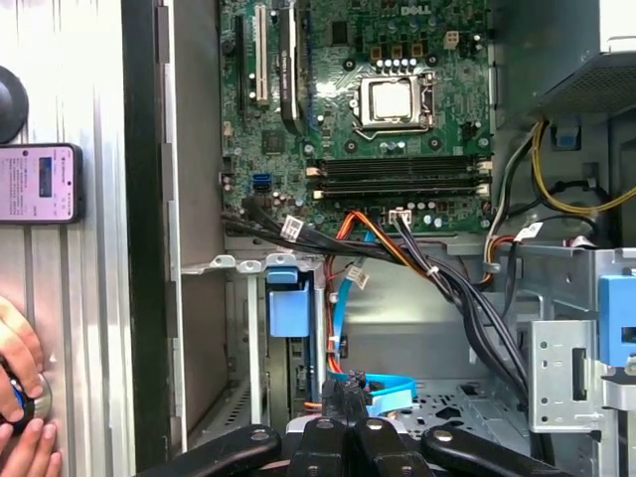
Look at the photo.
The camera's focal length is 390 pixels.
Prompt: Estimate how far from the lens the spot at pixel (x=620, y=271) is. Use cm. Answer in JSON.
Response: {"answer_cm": 20.4}

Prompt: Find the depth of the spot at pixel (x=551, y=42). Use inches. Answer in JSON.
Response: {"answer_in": 10.2}

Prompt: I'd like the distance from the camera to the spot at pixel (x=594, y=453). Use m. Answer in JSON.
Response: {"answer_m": 0.213}

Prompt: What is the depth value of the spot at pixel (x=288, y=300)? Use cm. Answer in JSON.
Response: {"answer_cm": 22.5}

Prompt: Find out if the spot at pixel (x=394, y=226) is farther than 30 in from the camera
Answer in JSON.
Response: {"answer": false}

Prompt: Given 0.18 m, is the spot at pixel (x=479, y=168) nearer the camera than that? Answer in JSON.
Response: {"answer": false}

